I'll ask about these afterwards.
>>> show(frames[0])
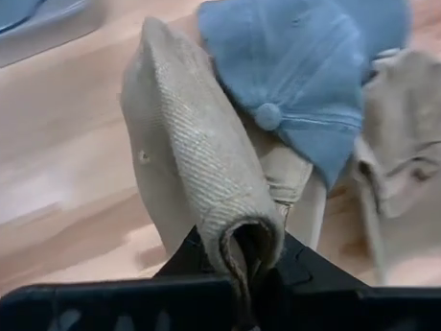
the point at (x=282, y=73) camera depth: 258 millimeters
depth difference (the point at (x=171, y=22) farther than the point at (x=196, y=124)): 216 millimeters
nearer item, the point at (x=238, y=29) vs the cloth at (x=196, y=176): The cloth at (x=196, y=176)
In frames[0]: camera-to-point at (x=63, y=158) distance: 309 millimeters
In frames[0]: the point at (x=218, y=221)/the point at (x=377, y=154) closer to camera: The point at (x=218, y=221)
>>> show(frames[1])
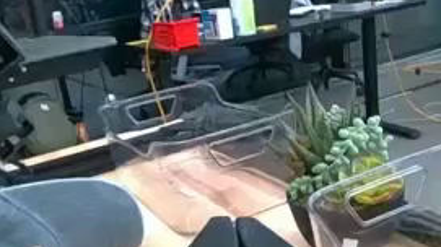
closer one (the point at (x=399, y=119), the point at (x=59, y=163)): The point at (x=59, y=163)
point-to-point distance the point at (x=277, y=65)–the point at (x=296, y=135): 3407 millimeters
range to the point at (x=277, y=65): 3857 millimeters
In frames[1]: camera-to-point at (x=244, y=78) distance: 3727 millimeters
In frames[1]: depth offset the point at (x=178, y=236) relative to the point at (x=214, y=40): -2119 millimeters
